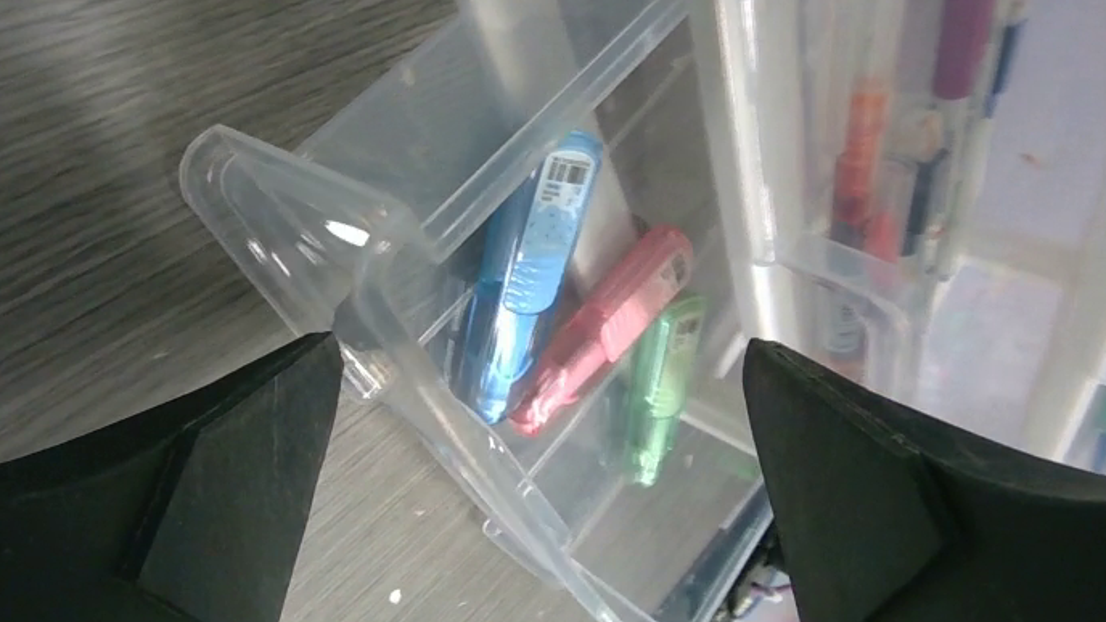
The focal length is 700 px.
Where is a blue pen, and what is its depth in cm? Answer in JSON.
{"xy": [534, 224], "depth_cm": 17.9}
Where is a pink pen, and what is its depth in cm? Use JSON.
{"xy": [595, 339], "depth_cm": 21.7}
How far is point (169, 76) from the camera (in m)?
0.123
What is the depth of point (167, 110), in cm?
12.5
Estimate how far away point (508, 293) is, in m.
0.181
